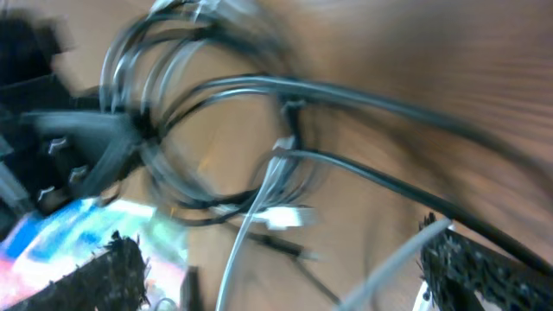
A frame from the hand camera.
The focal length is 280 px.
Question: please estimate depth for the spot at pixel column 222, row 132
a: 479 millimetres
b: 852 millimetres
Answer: b: 852 millimetres

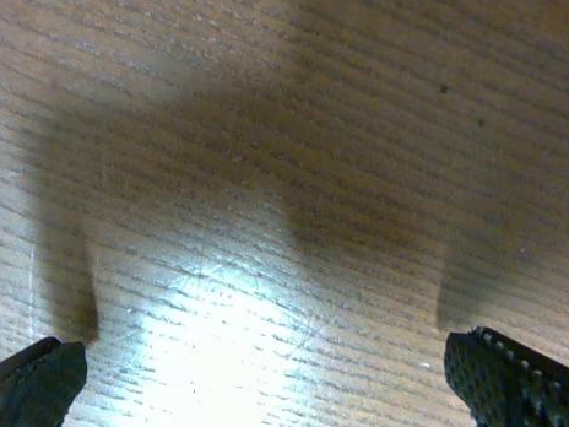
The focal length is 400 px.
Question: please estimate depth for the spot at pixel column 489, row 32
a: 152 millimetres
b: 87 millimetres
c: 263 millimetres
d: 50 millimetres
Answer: b: 87 millimetres

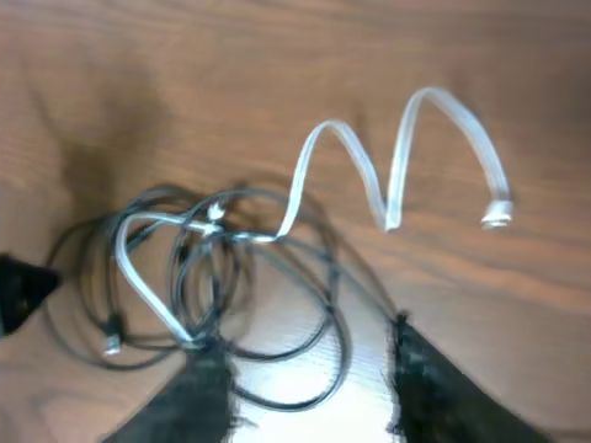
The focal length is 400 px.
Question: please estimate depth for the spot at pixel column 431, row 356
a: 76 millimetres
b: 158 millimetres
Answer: a: 76 millimetres

